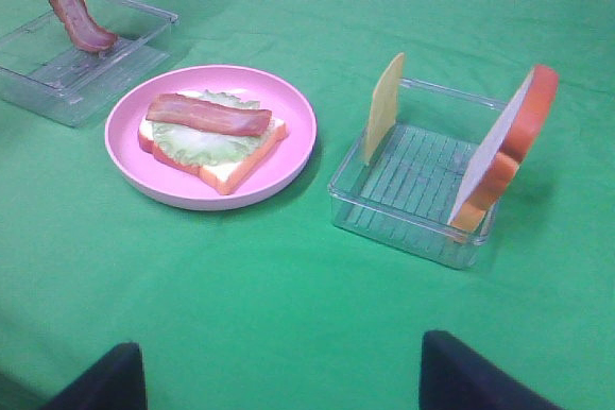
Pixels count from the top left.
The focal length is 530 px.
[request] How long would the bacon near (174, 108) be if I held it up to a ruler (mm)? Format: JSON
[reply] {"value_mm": 120}
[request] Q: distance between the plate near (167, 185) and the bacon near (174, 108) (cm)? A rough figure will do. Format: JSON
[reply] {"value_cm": 8}
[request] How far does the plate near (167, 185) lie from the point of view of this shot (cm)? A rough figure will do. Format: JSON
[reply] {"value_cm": 50}
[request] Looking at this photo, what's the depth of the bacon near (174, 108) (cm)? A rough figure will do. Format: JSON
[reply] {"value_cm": 53}
